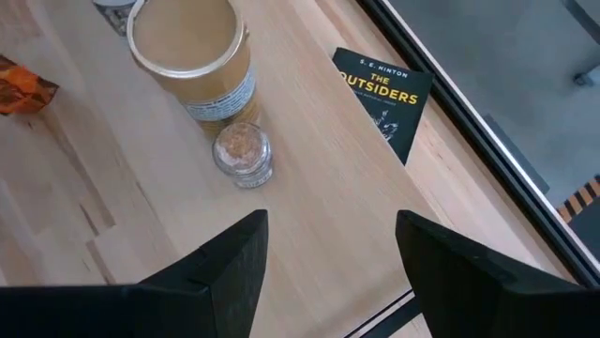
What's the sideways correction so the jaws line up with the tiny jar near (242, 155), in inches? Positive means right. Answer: -2.0
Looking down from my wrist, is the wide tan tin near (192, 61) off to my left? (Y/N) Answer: Y
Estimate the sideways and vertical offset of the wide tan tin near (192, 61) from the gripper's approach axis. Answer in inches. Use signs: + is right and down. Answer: [-2.7, -2.1]
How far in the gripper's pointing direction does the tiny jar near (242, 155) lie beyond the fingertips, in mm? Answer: 90
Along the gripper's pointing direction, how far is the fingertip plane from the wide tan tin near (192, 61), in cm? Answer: 6.6
